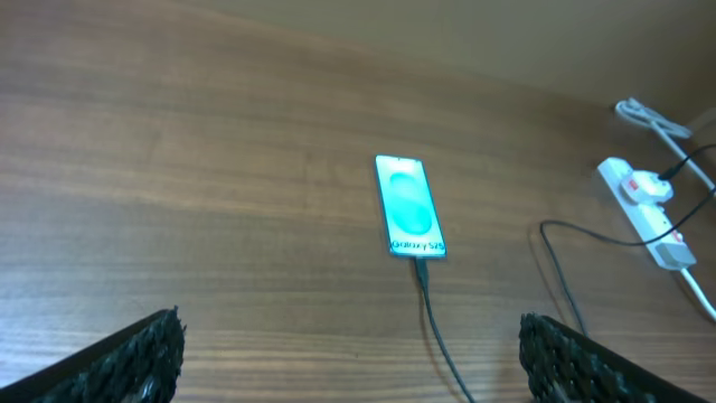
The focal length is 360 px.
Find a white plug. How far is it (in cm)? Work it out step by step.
Position in the image: (650, 190)
Opposite edges: (646, 171), (646, 204)
Span in pixels = 204 - 171 = 33 px
Actual span: about 5.2 cm
Depth = focal length * actual span / span in pixels = 360 * 5.2 / 33 = 56.7 cm
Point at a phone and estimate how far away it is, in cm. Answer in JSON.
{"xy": [416, 241], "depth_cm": 40.9}
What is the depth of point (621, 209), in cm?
59.1
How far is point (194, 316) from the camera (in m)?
0.30
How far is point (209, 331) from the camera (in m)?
0.30
